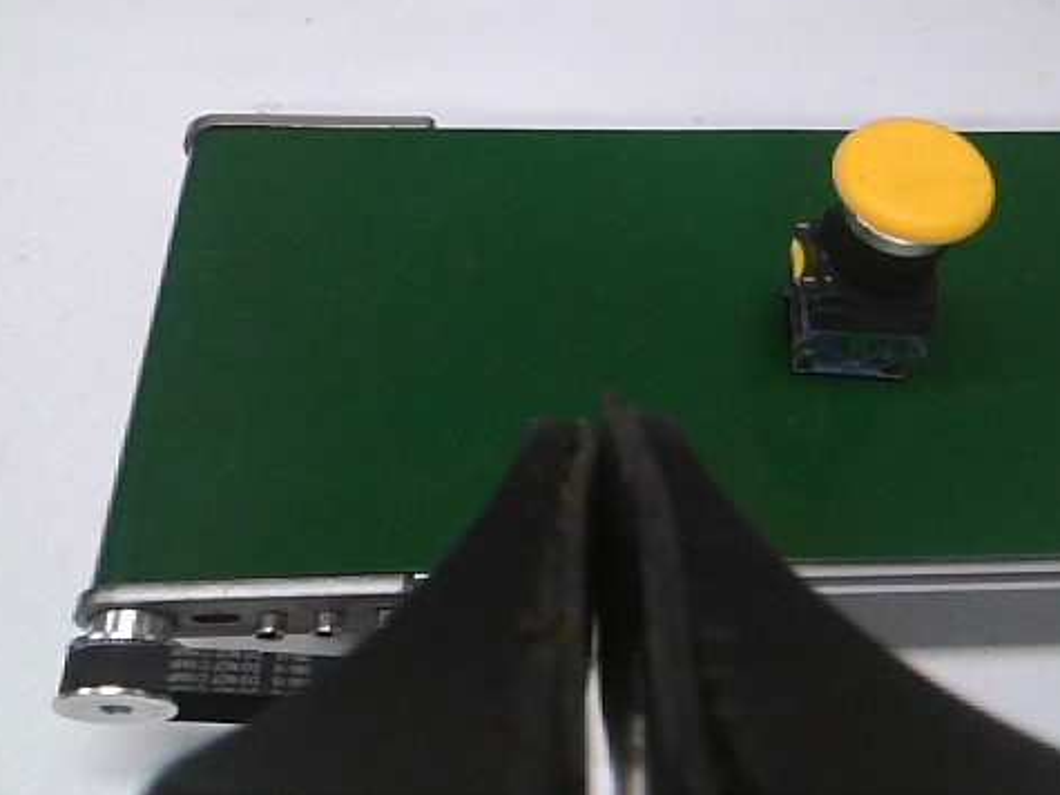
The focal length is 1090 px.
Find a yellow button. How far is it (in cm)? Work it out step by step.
Location: (911, 175)
Opposite edges: (833, 180), (991, 180)
Apparent size = 991 − 833 = 158 px
Real size ≈ 3.7 cm
Distance from the camera = focal length × real size ÷ apparent size = 1090 × 3.7 ÷ 158 = 25.5 cm
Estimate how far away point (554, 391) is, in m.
0.302
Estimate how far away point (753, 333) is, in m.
0.318
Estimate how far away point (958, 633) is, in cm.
33.1
